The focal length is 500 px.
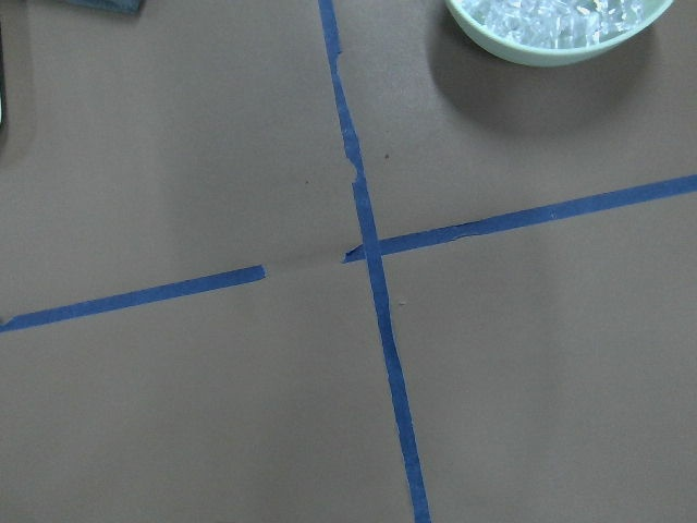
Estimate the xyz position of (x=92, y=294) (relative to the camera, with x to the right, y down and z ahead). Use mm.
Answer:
(-177, 24, 346)

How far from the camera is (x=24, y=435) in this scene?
0.345 m

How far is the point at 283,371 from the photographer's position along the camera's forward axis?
325 millimetres

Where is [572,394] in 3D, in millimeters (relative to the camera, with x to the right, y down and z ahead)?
(133, 81, 301)

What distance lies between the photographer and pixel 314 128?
13.10 inches

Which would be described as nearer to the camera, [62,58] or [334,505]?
[334,505]

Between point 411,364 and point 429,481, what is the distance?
2.80 inches

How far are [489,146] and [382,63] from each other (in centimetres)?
8.8

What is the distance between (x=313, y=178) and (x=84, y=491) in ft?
0.853

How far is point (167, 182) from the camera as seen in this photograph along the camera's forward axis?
0.344m

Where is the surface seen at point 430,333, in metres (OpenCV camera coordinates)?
(0.050, 0.046, 0.314)

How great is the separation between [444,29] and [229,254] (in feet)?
0.666

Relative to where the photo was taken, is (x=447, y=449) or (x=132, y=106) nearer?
(x=447, y=449)

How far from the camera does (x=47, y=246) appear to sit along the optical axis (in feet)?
1.157

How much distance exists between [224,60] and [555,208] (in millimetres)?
239

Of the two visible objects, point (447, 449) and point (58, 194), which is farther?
point (58, 194)

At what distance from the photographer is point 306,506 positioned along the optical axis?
317mm

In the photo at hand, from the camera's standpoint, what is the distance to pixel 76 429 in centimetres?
34.1

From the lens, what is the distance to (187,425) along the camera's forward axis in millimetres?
331

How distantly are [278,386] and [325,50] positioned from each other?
0.732 ft

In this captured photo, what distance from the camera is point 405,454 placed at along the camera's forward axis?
31.1cm
